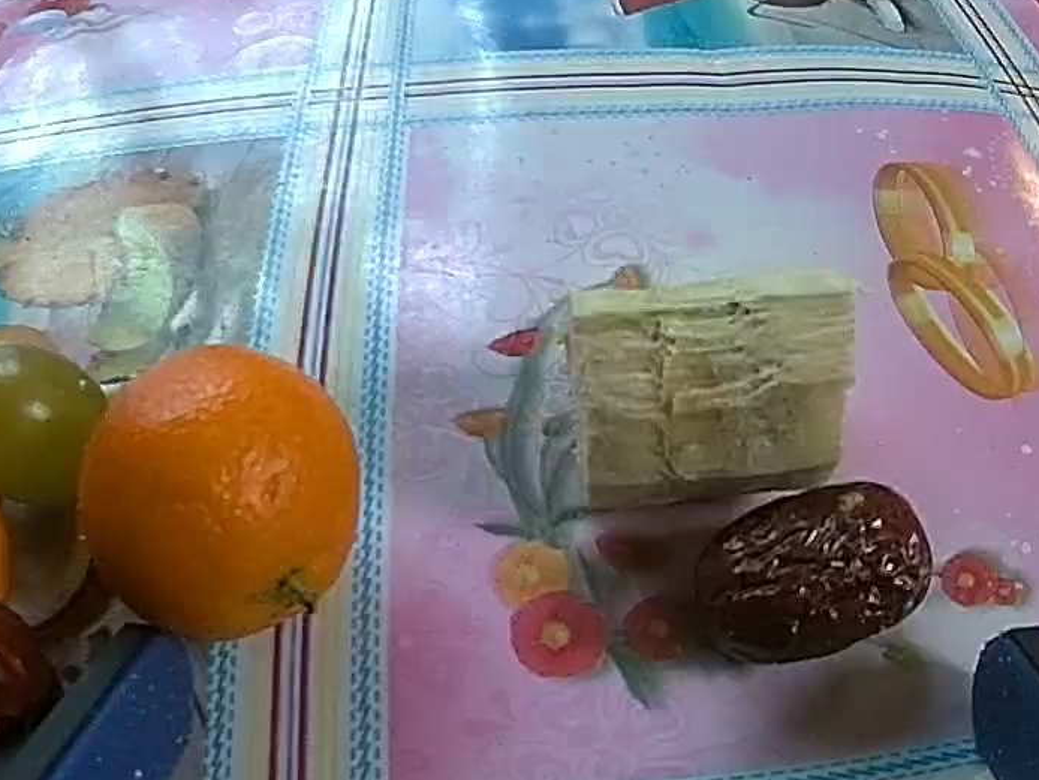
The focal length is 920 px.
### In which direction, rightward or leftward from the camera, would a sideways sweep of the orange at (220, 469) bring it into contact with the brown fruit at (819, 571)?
Rightward.

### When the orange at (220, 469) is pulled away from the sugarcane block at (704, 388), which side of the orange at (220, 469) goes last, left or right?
Right.

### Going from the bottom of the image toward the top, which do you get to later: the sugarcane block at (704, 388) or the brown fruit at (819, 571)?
The sugarcane block.

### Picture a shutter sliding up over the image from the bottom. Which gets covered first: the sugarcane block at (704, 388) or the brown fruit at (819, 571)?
The brown fruit.

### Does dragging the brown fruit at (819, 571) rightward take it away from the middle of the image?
Yes.

